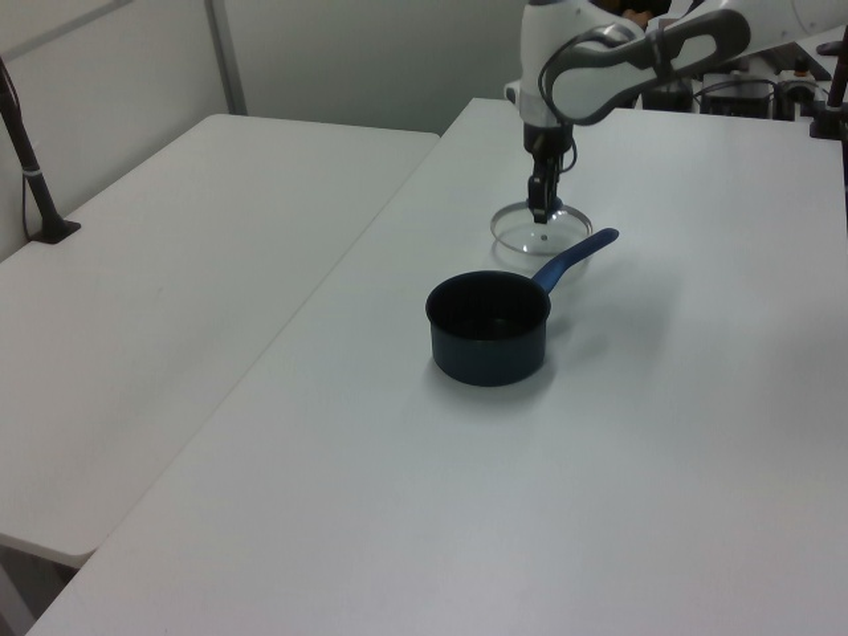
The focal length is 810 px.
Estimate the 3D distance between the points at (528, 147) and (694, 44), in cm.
33.6
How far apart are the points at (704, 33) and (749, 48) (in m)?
0.057
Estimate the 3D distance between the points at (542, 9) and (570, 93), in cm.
13.9
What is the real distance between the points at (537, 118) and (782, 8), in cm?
36.6
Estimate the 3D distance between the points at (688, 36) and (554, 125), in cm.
27.0
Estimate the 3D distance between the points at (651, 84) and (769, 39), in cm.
13.8
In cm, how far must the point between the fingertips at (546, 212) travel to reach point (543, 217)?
4.5
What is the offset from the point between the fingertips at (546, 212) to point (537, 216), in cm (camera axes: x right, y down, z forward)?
-2.1, 1.1, -3.9
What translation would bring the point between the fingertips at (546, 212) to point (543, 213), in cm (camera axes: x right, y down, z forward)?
-1.1, 0.8, -4.7
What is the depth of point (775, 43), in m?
0.947
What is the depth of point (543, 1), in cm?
109.9
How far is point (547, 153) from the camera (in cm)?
122.2
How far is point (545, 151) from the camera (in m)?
1.221
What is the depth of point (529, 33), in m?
1.112
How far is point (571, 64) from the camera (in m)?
1.023
